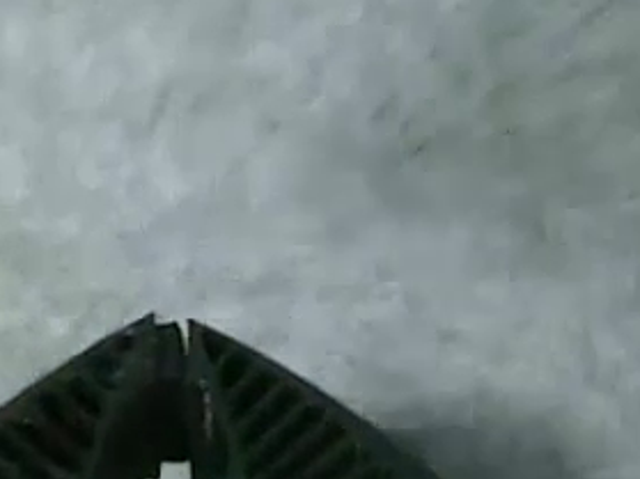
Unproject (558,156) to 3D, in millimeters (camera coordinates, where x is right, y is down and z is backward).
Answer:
(35, -12, -156)

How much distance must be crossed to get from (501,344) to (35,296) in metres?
0.076

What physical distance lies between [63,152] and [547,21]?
0.077 metres

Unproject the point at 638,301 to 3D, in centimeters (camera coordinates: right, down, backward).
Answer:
(4.7, 0.9, -15.9)

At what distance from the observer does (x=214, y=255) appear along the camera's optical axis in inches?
6.54

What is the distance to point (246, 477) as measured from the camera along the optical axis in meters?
0.108

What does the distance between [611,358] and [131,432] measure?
0.255 ft

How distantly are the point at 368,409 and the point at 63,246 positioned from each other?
0.056 m

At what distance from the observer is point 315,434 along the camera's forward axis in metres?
0.113

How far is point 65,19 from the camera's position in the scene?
0.527 feet

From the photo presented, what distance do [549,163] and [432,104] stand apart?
0.75 inches

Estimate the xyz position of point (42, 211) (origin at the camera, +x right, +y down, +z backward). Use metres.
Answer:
(-0.046, -0.004, -0.169)

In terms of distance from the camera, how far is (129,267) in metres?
0.169

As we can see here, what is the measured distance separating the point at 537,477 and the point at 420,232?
0.042 metres

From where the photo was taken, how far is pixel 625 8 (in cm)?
15.0

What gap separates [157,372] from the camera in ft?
0.411

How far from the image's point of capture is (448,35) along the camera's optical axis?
0.154m

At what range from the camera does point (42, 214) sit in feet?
0.554
